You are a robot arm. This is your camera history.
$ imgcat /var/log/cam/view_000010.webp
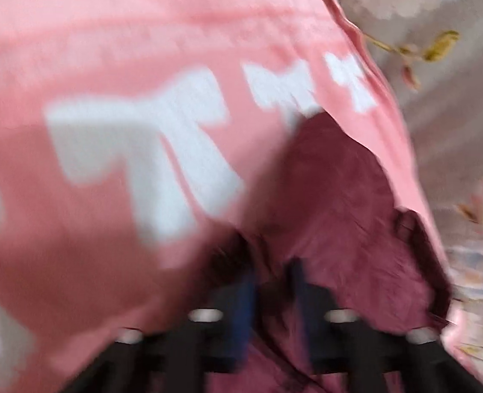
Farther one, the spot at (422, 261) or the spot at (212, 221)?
Looks like the spot at (422, 261).

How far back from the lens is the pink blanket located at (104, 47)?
That's 10.9 cm.

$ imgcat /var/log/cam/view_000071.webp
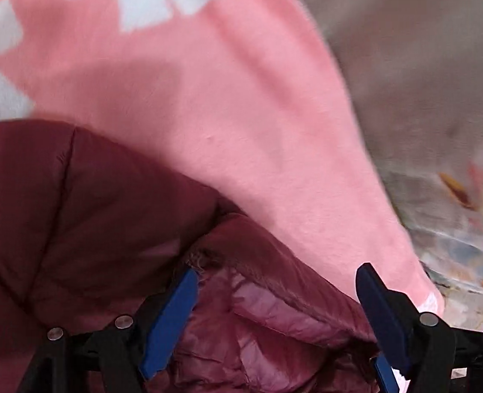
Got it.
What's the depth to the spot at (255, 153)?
Close to 17.2 cm.

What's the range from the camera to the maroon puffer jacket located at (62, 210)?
Estimated at 9.7 cm.

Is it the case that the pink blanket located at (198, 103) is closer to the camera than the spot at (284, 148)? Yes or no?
yes

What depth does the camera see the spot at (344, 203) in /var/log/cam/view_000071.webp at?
It's about 21.1 cm away.

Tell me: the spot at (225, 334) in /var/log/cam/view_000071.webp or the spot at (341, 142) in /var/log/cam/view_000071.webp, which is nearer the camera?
The spot at (225, 334) in /var/log/cam/view_000071.webp is closer.

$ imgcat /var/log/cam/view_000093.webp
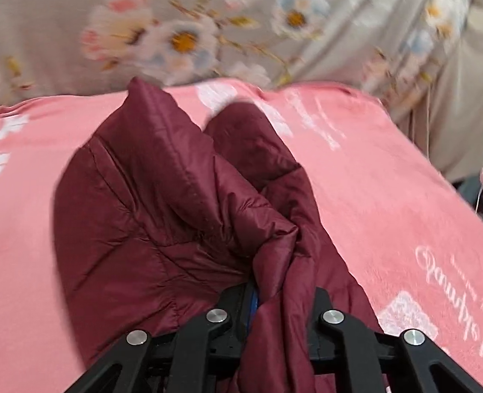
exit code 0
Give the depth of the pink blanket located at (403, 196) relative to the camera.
The pink blanket located at (403, 196) sits about 46.3 cm away.

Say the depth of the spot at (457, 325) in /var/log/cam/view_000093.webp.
25.4 cm.

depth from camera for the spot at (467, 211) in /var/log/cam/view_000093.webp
Estimated at 45.4 cm.

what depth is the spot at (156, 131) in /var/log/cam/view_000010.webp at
Looks like 12.3 cm.

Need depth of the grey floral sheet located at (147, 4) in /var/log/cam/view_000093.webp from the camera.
It's about 43.8 cm away.

